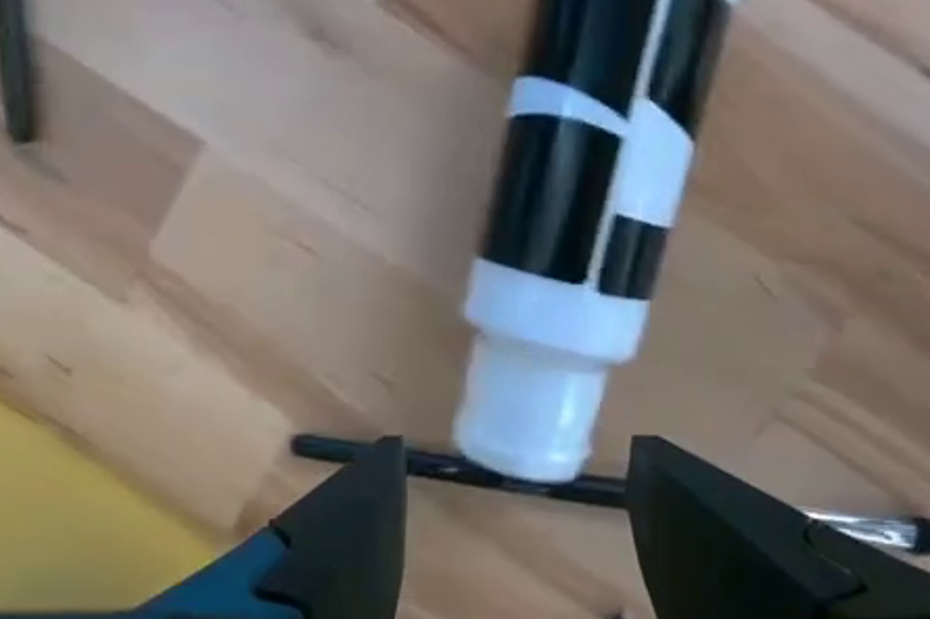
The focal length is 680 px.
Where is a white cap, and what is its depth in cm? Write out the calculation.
Position in the image: (531, 402)
Endpoints: (465, 397), (591, 427)
Apparent span = sqrt((591 - 465)**2 + (427 - 397)**2) = 130 px
Physical span ~ 2.5 cm
Depth = focal length * physical span / apparent span = 680 * 2.5 / 130 = 13.1 cm
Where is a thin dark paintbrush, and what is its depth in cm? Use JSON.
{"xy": [435, 467], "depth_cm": 15.8}
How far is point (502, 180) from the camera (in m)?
0.119
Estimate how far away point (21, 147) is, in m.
0.158
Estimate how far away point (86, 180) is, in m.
0.158
